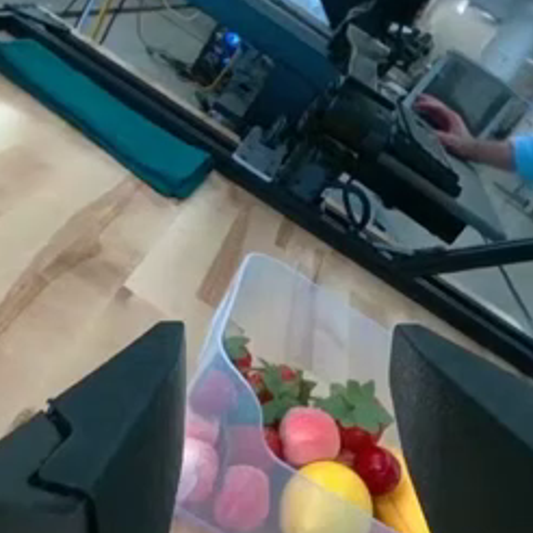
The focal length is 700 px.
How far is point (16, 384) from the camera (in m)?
0.32
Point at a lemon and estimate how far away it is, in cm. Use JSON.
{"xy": [323, 505], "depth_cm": 30.2}
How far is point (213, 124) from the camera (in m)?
0.77
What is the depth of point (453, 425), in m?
0.08
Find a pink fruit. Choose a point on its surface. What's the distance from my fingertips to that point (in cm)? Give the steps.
Where the fingertips would meet: at (292, 353), depth ≈ 11.0 cm
Pink fruit: at (310, 436), depth ≈ 34.3 cm
Ahead = object depth − fingertip depth = 34.3 − 11.0 = 23.3 cm
Right of the fingertips ≈ 3.1 cm
Down from the fingertips ≈ 8.2 cm
Total distance = √(ahead² + right² + down²) = √(23.3² + 3.1² + 8.2²) = 24.9 cm
